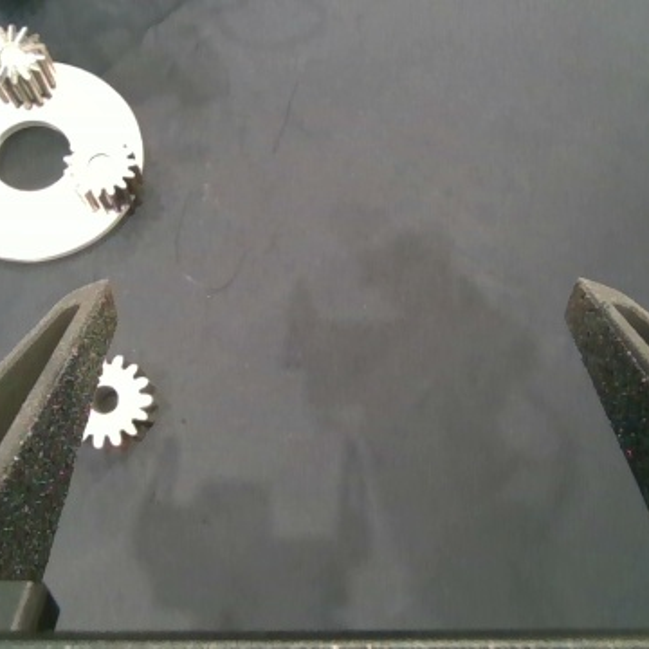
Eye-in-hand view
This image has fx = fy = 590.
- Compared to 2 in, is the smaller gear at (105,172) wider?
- No.
